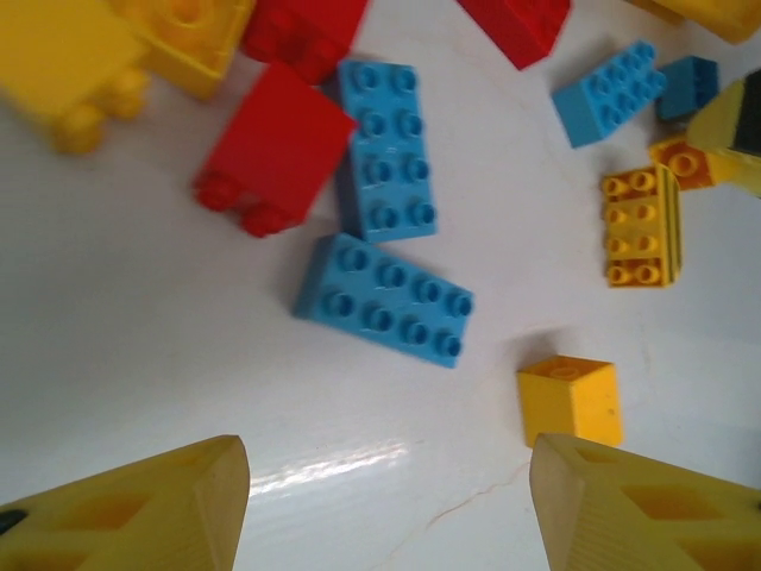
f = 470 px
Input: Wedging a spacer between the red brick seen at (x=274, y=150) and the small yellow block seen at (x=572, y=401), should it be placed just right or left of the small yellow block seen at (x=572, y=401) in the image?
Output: Left
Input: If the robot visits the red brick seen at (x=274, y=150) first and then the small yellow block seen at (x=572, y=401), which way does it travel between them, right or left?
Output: Right
